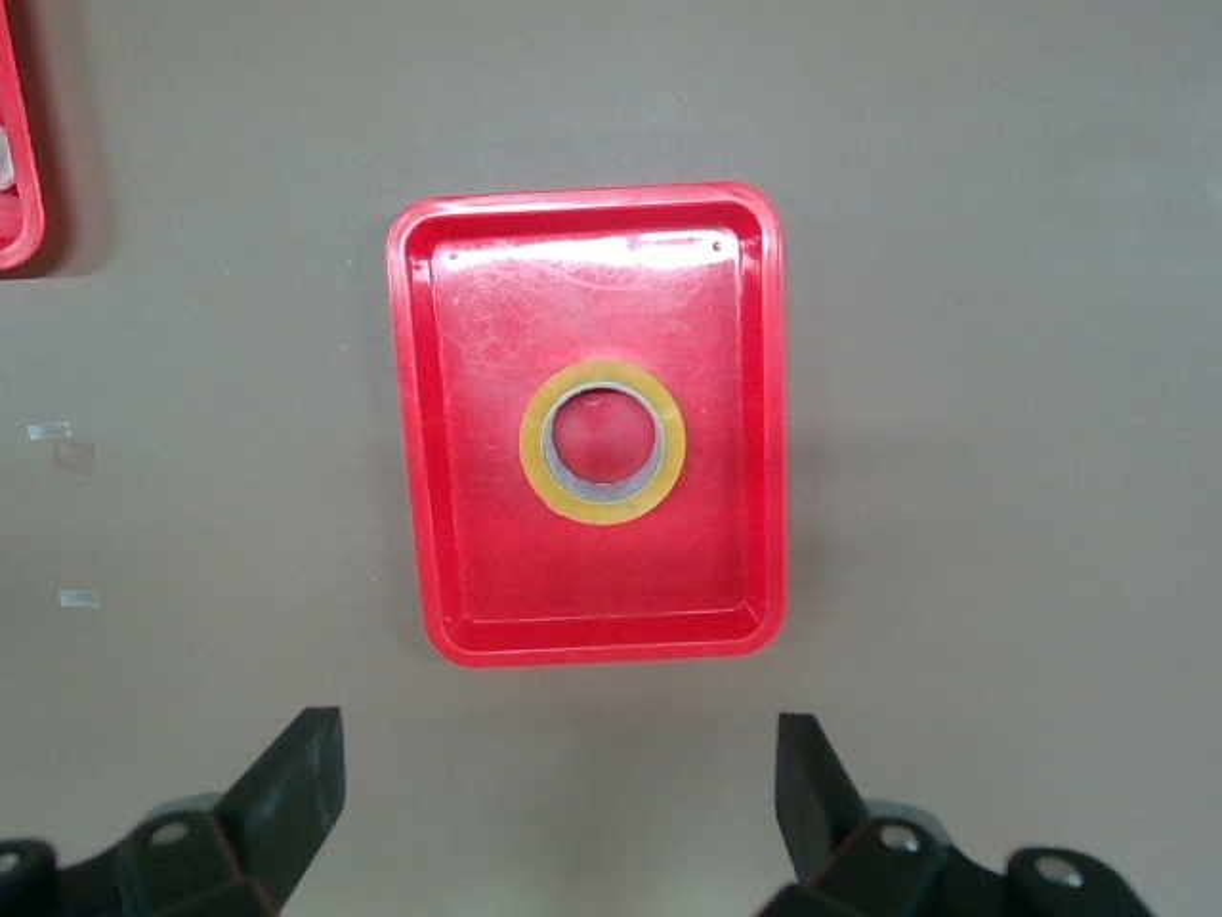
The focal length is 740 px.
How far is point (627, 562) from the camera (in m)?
0.56
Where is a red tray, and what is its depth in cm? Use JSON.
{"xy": [592, 344], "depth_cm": 53.0}
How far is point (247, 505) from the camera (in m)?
0.55
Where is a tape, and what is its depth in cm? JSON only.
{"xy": [583, 501], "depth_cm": 50.1}
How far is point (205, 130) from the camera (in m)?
0.50
